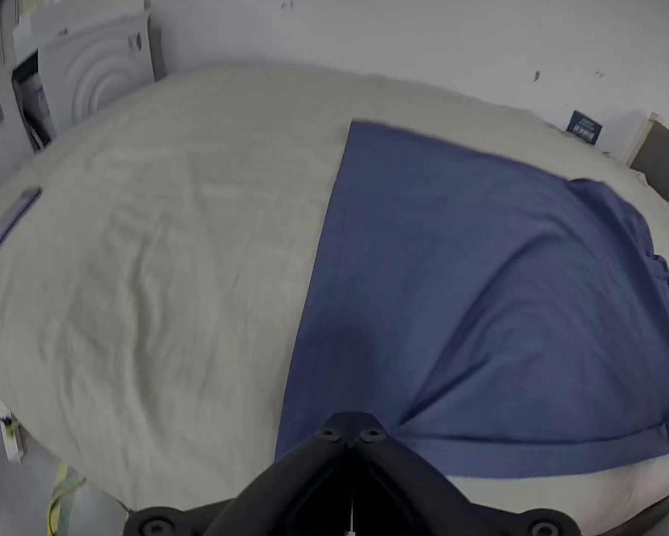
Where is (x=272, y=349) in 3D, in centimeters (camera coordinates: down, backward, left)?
(5.5, -18.5, 4.3)

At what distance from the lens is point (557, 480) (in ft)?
0.397

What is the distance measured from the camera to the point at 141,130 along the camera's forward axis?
433 millimetres

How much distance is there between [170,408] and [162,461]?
0.120 feet

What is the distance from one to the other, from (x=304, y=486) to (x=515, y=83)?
130.1 cm

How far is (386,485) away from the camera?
62 mm

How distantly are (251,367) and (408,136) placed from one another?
1.325ft

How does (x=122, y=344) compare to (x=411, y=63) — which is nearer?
(x=122, y=344)

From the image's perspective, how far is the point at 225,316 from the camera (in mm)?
199

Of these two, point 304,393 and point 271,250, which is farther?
point 271,250

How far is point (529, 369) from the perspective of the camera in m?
0.181

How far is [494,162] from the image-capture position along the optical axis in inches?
16.02

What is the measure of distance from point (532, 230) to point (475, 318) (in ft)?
0.607

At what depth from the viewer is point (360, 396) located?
166 mm

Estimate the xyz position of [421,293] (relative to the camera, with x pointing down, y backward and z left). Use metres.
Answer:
(0.021, -0.224, -0.072)

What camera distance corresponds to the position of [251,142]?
37.9 centimetres

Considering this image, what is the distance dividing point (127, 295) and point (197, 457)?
149 millimetres

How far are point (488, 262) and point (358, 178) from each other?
17.5cm

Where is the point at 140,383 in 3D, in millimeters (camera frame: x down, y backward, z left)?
(77, -158, 139)

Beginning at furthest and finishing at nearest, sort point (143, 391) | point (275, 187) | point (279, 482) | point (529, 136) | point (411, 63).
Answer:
point (411, 63), point (529, 136), point (275, 187), point (143, 391), point (279, 482)

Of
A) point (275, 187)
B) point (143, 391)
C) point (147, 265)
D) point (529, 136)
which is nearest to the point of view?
point (143, 391)

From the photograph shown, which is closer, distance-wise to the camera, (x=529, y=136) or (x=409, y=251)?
(x=409, y=251)

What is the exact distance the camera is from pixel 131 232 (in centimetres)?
25.3
